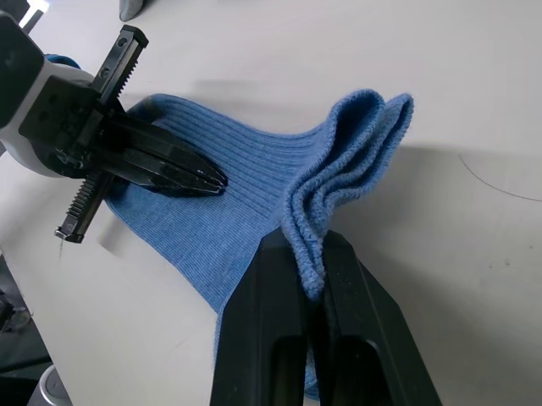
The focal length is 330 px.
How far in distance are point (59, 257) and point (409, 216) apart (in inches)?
8.86

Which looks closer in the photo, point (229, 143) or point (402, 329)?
point (402, 329)

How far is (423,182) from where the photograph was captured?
0.383 feet

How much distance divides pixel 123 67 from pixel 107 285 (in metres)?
0.12

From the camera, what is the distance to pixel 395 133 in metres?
0.10

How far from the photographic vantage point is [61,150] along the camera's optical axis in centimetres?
17.1

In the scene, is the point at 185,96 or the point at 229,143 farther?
the point at 185,96

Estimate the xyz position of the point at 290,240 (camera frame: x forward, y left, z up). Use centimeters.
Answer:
(7.4, -0.4, -0.9)

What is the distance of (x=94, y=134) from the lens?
0.17 m

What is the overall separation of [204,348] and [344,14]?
18.0cm

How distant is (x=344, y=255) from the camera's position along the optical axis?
0.07m

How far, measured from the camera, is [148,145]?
0.572 feet

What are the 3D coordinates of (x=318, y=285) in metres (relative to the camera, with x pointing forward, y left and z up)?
(0.065, -0.009, -0.016)

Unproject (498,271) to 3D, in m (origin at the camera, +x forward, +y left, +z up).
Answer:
(0.096, -0.067, -0.020)

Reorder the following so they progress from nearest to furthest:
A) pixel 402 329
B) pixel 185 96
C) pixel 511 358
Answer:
1. pixel 402 329
2. pixel 511 358
3. pixel 185 96

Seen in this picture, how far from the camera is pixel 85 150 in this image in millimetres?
176

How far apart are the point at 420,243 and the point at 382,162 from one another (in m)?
0.04

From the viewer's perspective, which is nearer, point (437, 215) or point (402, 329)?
point (402, 329)

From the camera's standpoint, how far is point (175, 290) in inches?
6.14

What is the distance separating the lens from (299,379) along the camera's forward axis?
0.192 ft

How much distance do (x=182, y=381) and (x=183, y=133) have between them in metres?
0.12

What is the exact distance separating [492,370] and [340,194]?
0.06 m

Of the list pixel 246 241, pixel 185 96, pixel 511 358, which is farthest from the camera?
pixel 185 96
